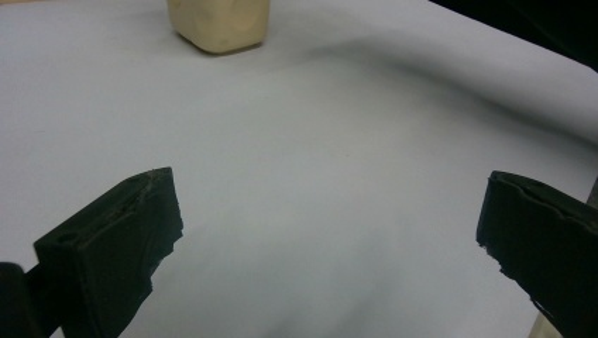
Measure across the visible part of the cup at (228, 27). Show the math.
Physical span ≈ 9.5 cm
Edge pixels: (172, 27), (267, 27)
Span in the image = 267 - 172 = 95 px
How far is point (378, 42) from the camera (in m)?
0.392
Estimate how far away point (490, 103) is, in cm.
32.5
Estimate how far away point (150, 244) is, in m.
0.074
